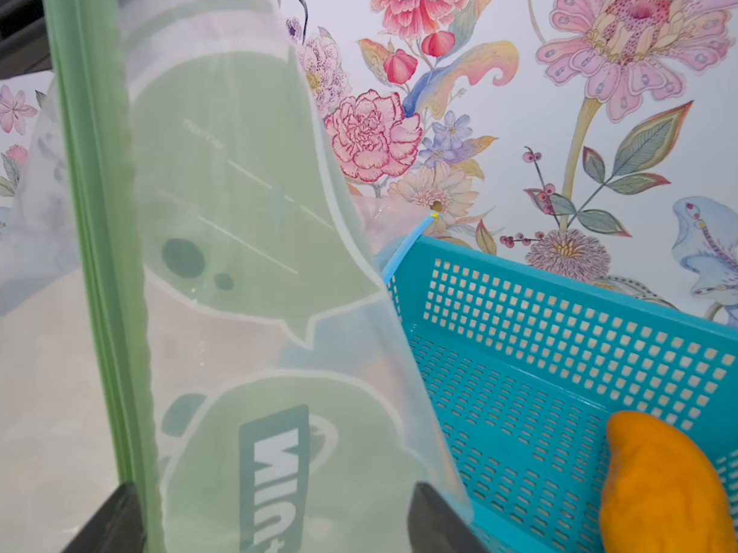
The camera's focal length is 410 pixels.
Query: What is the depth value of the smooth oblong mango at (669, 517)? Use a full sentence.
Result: The smooth oblong mango at (669, 517) has a depth from the camera of 31.9 centimeters.
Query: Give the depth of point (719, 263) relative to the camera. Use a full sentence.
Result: In this image, the depth of point (719, 263) is roughly 55.6 centimeters.
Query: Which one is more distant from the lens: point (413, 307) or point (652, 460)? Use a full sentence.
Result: Comparing how far point (413, 307) and point (652, 460) are from the camera, the farther is point (413, 307).
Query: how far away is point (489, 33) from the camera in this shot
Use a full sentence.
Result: Point (489, 33) has a depth from the camera of 50.6 centimeters.
